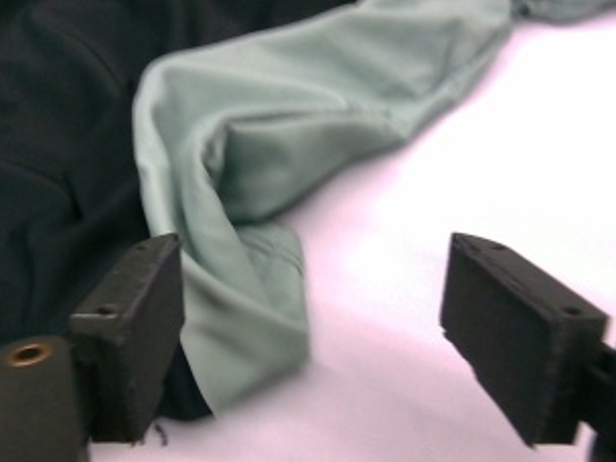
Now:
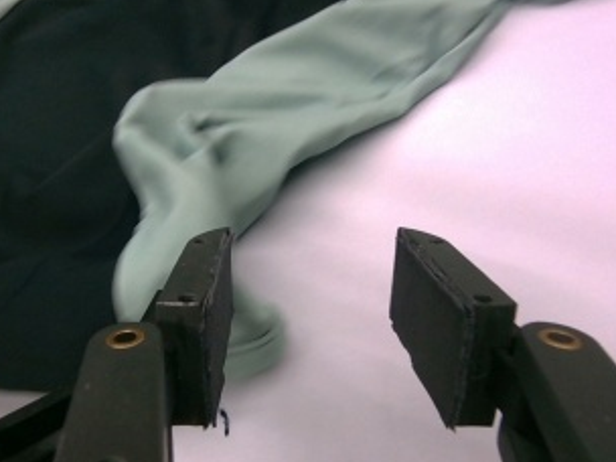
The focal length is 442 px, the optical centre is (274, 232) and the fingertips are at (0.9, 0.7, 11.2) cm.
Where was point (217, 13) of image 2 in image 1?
[207, 1]
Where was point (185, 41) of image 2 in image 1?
[169, 23]
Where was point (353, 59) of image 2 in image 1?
[357, 72]
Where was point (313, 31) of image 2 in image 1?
[320, 34]
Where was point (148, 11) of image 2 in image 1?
out of view
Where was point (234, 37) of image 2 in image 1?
[222, 32]
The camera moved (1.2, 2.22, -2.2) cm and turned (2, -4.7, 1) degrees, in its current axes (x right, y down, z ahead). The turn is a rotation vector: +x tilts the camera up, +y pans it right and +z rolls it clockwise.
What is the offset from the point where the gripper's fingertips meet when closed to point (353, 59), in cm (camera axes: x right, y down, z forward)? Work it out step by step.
In image 1: (357, 72)
Lens distortion: small
Corrected for the turn = (357, 72) rotated by (-2, 4.7, -1) degrees = (391, 85)
Disparity in x = 391 - 353 = 38 px
Pixels from centre = 391 - 274 = 117 px
Depth = (focal length * move right - pixels from centre * move ahead) / disparity = (442 * 1.2 - 117 * (-2.2)) / 38 = (530.4 - (-257.4)) / 38 = 787.8 / 38 = 20.7 cm
Right of the camera = (x - centre x) * depth / focal length = (353 - 274) * 20.7 / 442 = 3.7 cm
Down from the camera = (y - centre y) * depth / focal length = (59 - 232) * 20.7 / 442 = -8.1 cm
From the fingertips = (right, down, depth) - fingertips = (3.7, -8.1, 20.7) - (0.9, 0.7, 11.2) = (2.8, -8.8, 9.5) cm
If I closed now, would that point be between the fingertips? no
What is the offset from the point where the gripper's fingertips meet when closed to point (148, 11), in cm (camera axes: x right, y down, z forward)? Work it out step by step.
In image 1: out of view, so can't triangulate
Depth by eye ~ 25.3 cm
Right of the camera ~ -7.3 cm
Down from the camera ~ -12.8 cm
From the fingertips = (right, down, depth) - fingertips = (-7.3, -12.8, 25.3) - (0.9, 0.7, 11.2) = (-8.2, -13.5, 14.1) cm
If I closed now, would that point be between the fingertips? no
